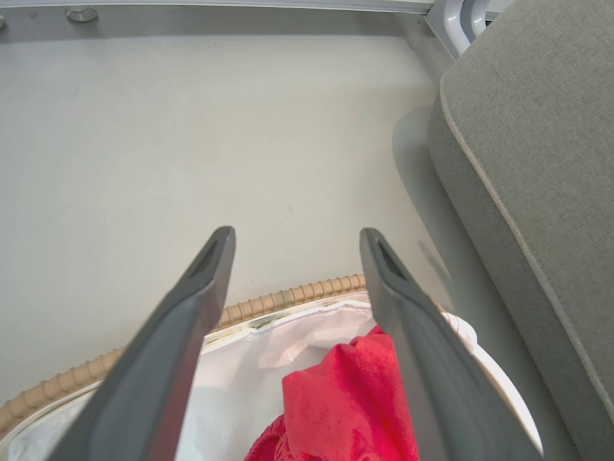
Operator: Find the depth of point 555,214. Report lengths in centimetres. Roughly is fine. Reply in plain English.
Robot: The z-distance from the camera to point 555,214 is 28 cm.
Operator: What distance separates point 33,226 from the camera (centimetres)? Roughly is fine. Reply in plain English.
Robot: In camera coordinates, point 33,226 has a depth of 27 cm.
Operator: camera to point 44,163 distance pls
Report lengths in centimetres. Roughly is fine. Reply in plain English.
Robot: Point 44,163 lies at roughly 30 cm from the camera.
